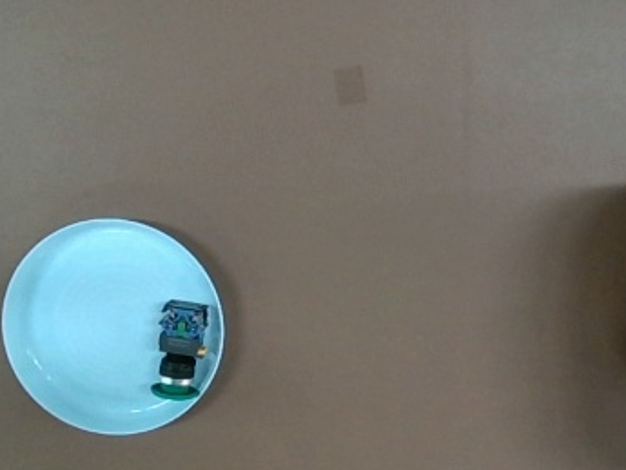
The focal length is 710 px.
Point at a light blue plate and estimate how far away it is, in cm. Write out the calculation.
Location: (89, 293)
Endpoints: (113, 220), (113, 434)
Apparent size = 434 − 220 = 214 px
Real size ≈ 18.4 cm
Depth = focal length × real size ÷ apparent size = 710 × 18.4 ÷ 214 = 61.0 cm
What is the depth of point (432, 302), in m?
0.60
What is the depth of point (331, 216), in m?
0.59
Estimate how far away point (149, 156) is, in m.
0.58
